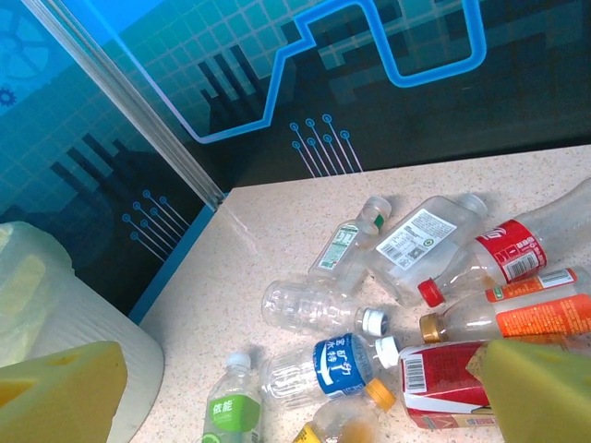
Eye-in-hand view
Distance from the claw tips to the blue-labelled bottle near [335, 368] is estimated at 0.307 m.
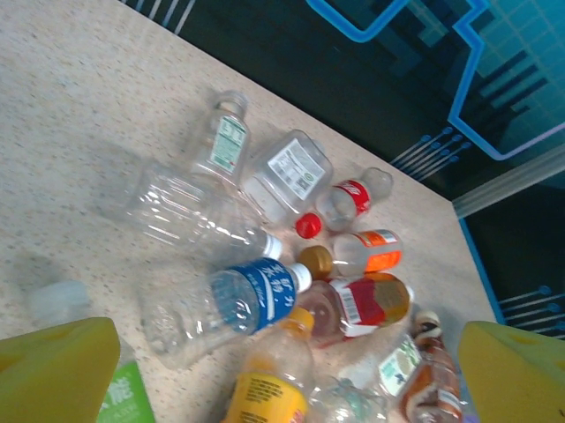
Distance from the claw tips to the printed label near [297, 169] is estimated at 0.344 m.
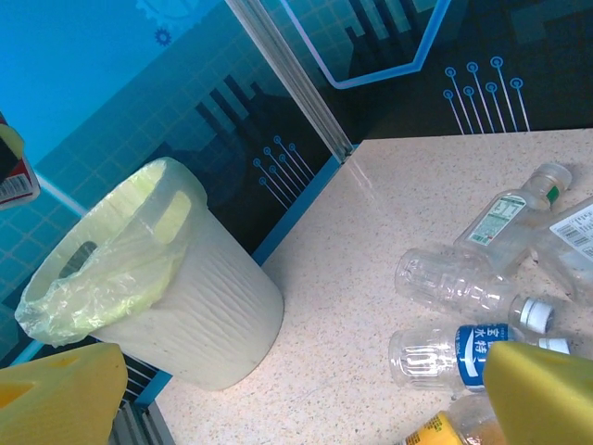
Distance from the claw tips to the blue-labelled bottle near [443, 357] is estimated at 0.307 m.
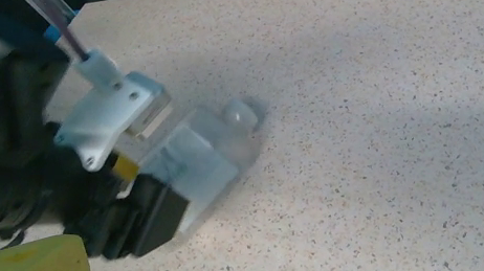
Distance from the claw tips to the bottle is estimated at 0.345 m.
